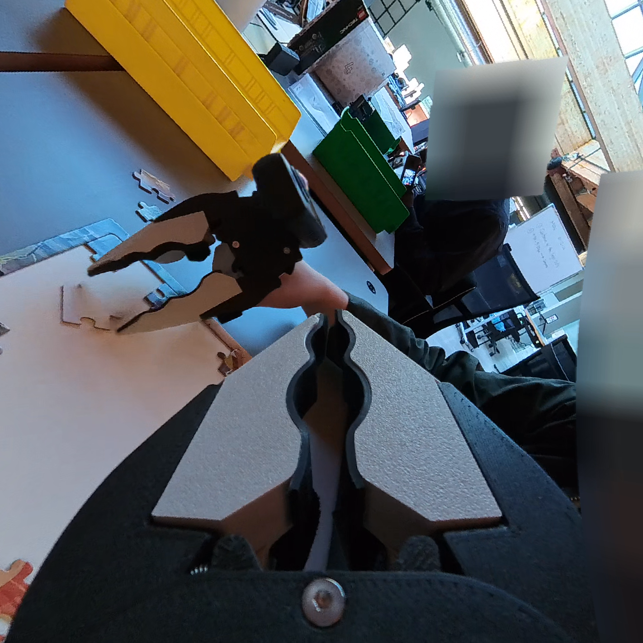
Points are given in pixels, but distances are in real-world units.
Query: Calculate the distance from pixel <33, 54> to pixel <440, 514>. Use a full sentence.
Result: The Euclidean distance from pixel <33, 54> to pixel <440, 514> measures 551 mm.
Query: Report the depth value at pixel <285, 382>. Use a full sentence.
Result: Pixel <285, 382> sits 96 mm from the camera.
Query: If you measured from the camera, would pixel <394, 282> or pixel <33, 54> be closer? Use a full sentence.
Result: Comparing pixel <394, 282> and pixel <33, 54>, the smaller distance from the camera belongs to pixel <33, 54>.
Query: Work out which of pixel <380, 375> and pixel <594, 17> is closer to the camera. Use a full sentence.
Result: Depth-wise, of pixel <380, 375> and pixel <594, 17>, the nearer is pixel <380, 375>.
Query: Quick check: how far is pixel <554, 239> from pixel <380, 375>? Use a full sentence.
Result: The vector from pixel <554, 239> to pixel <380, 375> has a length of 4361 mm.
